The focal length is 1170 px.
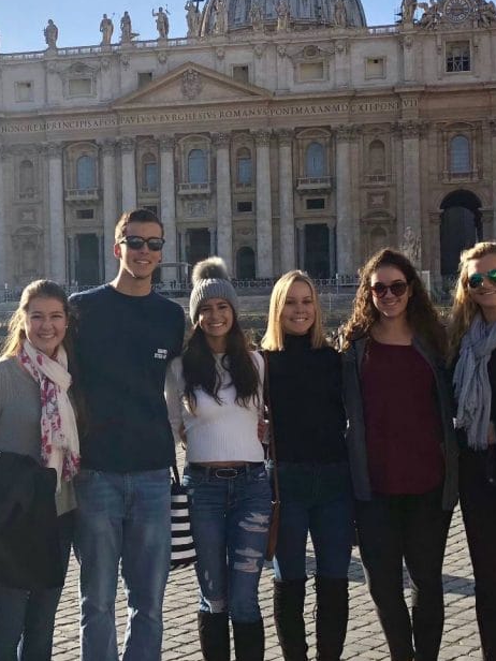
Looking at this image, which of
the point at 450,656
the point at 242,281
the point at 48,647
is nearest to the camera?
the point at 48,647

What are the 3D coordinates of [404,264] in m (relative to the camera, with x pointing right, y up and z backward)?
(0.83, 0.35, -6.19)

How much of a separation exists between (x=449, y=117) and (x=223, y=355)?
59132mm

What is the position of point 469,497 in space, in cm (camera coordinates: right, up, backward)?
(112, -85, -595)

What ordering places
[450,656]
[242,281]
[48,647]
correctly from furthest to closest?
[242,281] → [450,656] → [48,647]

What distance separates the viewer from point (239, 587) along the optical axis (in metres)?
5.77

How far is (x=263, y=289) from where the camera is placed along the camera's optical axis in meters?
58.1

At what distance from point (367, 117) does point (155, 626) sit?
5948cm

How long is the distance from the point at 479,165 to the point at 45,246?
2484 cm

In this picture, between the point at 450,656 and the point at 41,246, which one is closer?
the point at 450,656

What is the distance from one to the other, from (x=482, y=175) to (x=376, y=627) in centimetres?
5704

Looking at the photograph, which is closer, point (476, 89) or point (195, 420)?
point (195, 420)

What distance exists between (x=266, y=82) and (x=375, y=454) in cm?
5951

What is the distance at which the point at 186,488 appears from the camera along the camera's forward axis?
19.4 ft

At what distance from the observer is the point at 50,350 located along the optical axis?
18.3 ft

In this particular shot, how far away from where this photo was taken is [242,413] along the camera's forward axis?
5844mm

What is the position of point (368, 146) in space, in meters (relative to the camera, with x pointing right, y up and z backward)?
(6.64, 10.11, -63.73)

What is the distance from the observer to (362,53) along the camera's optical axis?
6298 centimetres

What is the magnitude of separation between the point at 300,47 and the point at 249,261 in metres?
12.1

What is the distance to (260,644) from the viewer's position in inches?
228

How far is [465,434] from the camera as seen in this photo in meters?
5.93

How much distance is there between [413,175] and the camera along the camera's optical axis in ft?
205

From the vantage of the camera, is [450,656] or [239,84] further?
[239,84]
